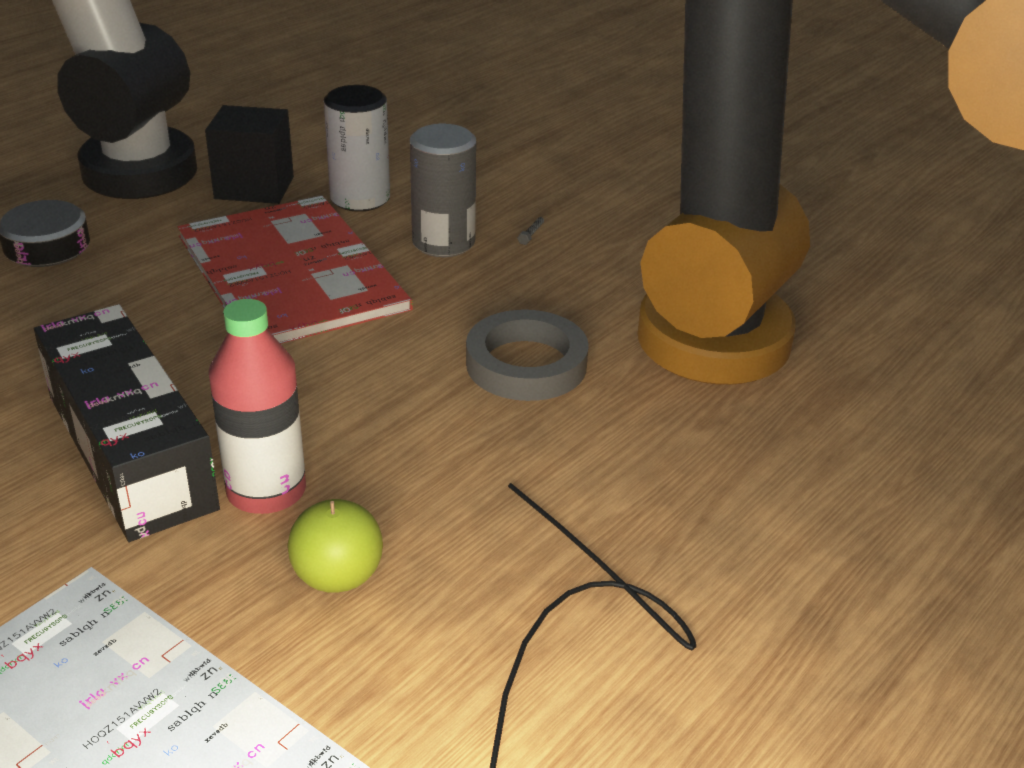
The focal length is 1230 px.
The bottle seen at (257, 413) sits 89.2 cm from the camera.
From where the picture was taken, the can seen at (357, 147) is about 129.5 cm away.
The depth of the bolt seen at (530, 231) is 130.0 cm.
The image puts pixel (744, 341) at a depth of 109.6 cm.
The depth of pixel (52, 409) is 104.6 cm.
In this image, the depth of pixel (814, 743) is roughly 78.7 cm.
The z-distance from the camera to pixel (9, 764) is 75.8 cm.
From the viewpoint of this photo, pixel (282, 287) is 119.1 cm away.
